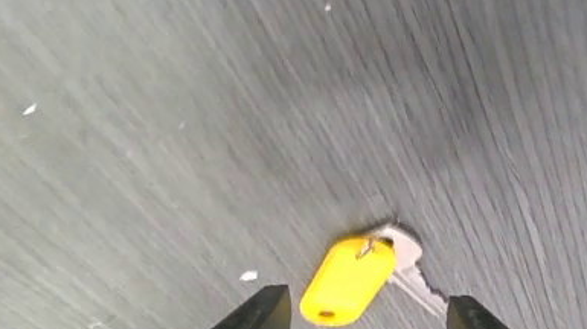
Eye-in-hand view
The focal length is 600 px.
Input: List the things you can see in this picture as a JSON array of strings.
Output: ["key", "yellow key tag", "grey surface", "small white flecks", "dark gripper fingers"]
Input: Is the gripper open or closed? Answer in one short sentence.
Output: The gripper is open.
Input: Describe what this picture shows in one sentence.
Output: A silver key with a yellow tag lies on a grey, streaked surface scattered with a few small white flecks, with two dark gripper fingertips at the bottom edge.
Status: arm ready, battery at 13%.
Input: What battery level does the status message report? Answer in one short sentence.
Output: The battery is at 13%.
Input: how far from the yellow-tagged key near [349, 282] are the gripper tips right now
Output: approximately 4.6 cm
